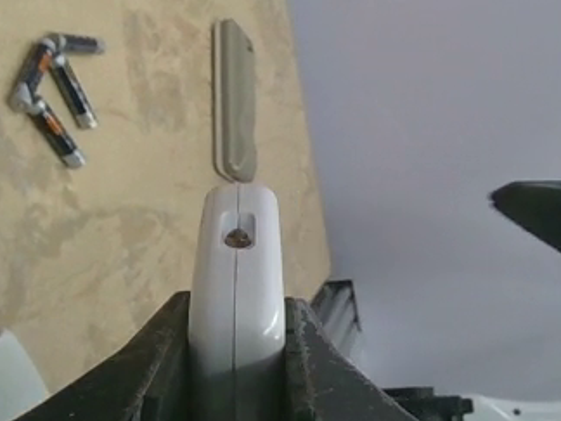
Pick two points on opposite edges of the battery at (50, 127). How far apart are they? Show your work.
Physical size ≈ 4.0 cm
Edges: (33, 103), (79, 166)
Size in pixels = √((79 - 33)² + (166 - 103)²) = 78 px
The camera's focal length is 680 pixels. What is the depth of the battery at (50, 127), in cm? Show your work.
Distance from the camera = focal length × physical size / size in pixels = 680 × 4.0 / 78 = 34.9 cm
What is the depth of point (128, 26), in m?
0.425
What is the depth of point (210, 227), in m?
0.134
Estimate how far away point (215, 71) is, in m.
0.544
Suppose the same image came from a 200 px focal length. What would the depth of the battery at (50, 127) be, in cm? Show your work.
Distance from the camera = focal length × physical size / size in pixels = 200 × 4.0 / 78 = 10.3 cm
